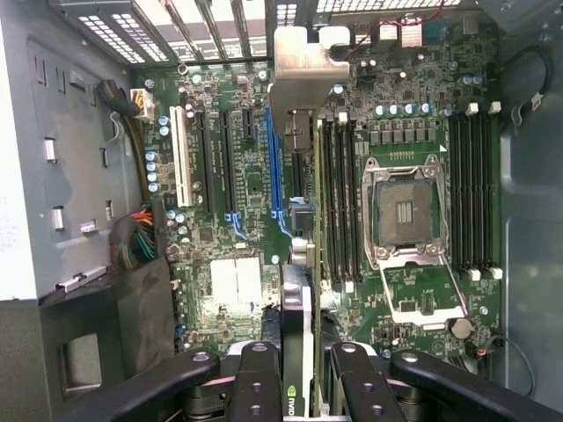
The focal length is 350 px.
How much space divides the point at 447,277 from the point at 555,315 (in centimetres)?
8.4

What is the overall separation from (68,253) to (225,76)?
0.194m

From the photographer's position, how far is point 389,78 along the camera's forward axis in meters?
0.307

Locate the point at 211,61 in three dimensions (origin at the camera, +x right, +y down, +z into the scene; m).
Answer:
(-0.061, -0.134, 0.302)

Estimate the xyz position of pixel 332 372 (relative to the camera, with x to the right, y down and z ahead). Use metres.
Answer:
(0.015, 0.045, 0.098)

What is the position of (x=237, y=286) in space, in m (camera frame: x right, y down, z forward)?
(-0.039, 0.065, 0.317)

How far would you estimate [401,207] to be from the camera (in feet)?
1.038

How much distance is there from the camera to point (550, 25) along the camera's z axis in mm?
245

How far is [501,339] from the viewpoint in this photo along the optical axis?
322 mm

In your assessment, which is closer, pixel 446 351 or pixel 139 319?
pixel 139 319

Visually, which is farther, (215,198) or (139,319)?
(215,198)

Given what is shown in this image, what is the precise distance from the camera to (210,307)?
1.057ft

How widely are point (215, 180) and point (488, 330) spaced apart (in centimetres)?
29.7

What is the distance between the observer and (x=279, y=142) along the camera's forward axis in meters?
0.309

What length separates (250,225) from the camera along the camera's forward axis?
1.035 ft

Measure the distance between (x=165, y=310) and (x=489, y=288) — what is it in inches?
11.66

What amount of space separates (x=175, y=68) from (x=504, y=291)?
1.195 ft

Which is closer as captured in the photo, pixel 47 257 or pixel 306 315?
pixel 306 315

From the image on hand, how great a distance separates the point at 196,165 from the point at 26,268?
0.165 m

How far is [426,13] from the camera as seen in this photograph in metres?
0.274

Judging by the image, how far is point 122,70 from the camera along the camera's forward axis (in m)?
0.290

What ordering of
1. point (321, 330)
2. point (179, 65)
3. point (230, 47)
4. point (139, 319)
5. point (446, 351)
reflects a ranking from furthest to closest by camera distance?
1. point (446, 351)
2. point (179, 65)
3. point (230, 47)
4. point (139, 319)
5. point (321, 330)

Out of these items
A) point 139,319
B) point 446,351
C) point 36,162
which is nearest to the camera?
point 36,162
